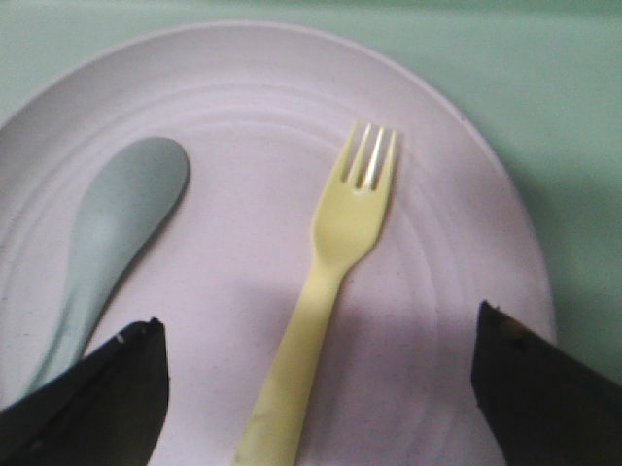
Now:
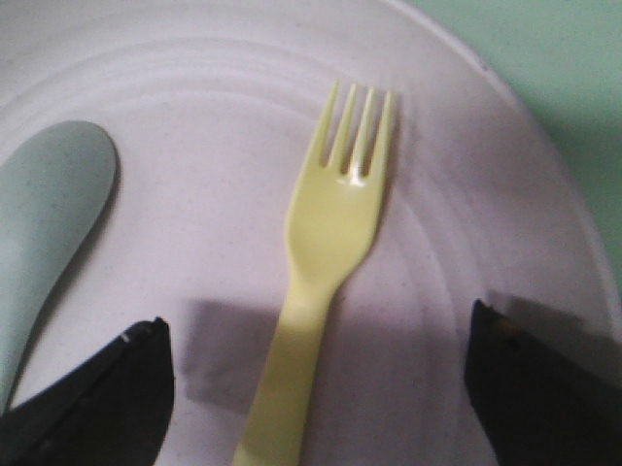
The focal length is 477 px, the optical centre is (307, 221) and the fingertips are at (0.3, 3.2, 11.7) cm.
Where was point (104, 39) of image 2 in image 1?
[188, 80]
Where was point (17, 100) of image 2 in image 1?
[119, 120]
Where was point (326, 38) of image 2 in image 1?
[352, 91]
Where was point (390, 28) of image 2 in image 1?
[396, 87]
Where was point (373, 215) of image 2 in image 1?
[378, 219]
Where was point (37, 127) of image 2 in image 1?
[131, 140]
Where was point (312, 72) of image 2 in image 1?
[340, 114]
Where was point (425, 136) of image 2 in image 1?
[420, 164]
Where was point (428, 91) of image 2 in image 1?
[424, 133]
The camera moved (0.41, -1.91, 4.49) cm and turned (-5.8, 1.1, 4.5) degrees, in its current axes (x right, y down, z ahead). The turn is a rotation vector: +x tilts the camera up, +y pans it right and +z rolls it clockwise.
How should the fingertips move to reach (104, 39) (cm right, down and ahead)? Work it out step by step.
In image 1: (188, 80)
Lens distortion: small
Corrected for the turn = (188, 80) rotated by (5.8, -1.1, -4.5) degrees = (161, 36)
Disparity in x = 161 - 104 = 57 px
Pixels from centre = 161 - 307 = -146 px
Depth = (focal length × move right - pixels from centre × move ahead) / disparity = (477 × 0.41 - (-146) × 4.49) / 57 = (195.57 - (-655.54)) / 57 = 851.11 / 57 = 14.9 cm
Right of the camera = (x - centre x) × depth / focal length = (104 - 307) × 14.9 / 477 = -6.3 cm
Down from the camera = (y - centre y) × depth / focal length = (39 - 221) × 14.9 / 477 = -5.7 cm
From the fingertips = (right, down, depth) - fingertips = (-6.3, -5.7, 14.9) - (0.3, 3.2, 11.7) = (-6.6, -8.9, 3.2) cm
Would the fingertips close on that exact spot? no
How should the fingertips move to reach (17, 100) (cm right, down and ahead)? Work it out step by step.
In image 1: (119, 120)
Lens distortion: small
Corrected for the turn = (119, 120) rotated by (5.8, -1.1, -4.5) degrees = (94, 83)
Disparity in x = 94 - 17 = 77 px
Pixels from centre = 94 - 307 = -213 px
Depth = (focal length × move right - pixels from centre × move ahead) / disparity = (477 × 0.41 - (-213) × 4.49) / 77 = (195.57 - (-956.37)) / 77 = 1151.94 / 77 = 15.0 cm
Right of the camera ≈ -9.0 cm
Down from the camera ≈ -3.7 cm
From the fingertips = (right, down, depth) - fingertips = (-9.0, -3.7, 15.0) - (0.3, 3.2, 11.7) = (-9.3, -6.9, 3.3) cm
Would the fingertips close on that exact spot? no
